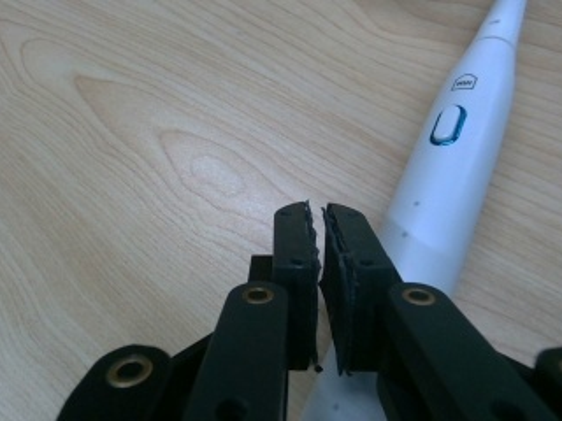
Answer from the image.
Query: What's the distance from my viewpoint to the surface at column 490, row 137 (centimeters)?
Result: The camera is 12.0 centimeters from the surface at column 490, row 137.
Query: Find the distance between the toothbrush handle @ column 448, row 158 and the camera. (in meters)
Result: The camera is 0.118 meters from the toothbrush handle @ column 448, row 158.
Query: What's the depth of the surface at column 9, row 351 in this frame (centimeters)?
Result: Roughly 12.6 centimeters from the viewpoint.
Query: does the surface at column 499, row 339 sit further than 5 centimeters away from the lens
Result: Yep.
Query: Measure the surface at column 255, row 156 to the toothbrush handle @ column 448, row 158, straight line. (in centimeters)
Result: Straight line: 6.7 centimeters.
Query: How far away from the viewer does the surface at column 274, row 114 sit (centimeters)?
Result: It's about 15.1 centimeters away.
